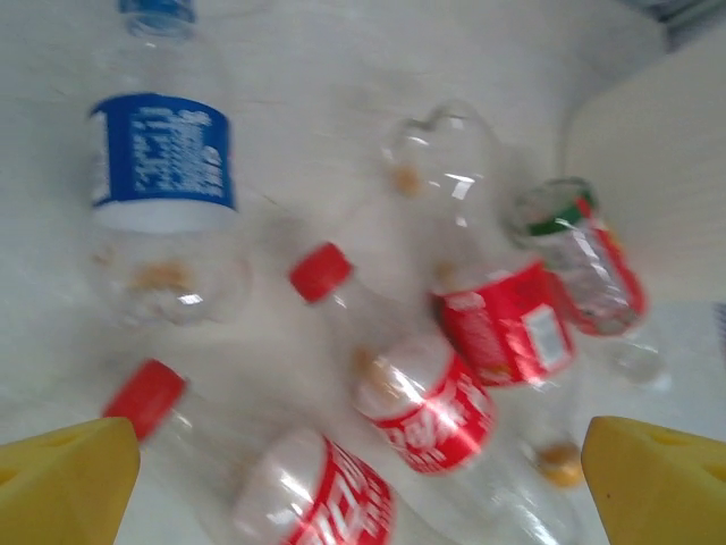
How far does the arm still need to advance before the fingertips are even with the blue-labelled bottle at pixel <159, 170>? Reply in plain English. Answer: The axial distance from the jaws to the blue-labelled bottle at pixel <159, 170> is 0.096 m.
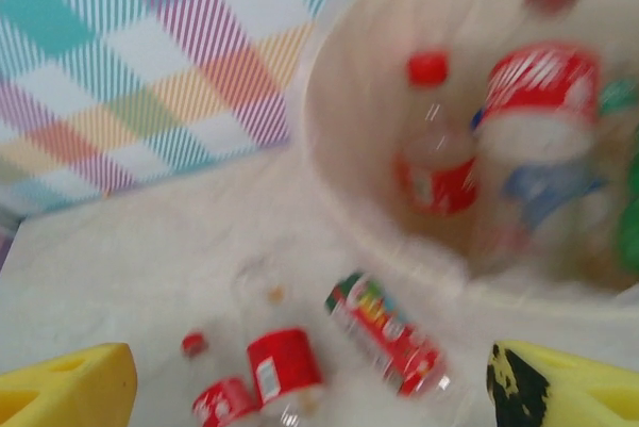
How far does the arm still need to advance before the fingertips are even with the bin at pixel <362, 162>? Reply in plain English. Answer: The axial distance from the jaws to the bin at pixel <362, 162> is 0.205 m.
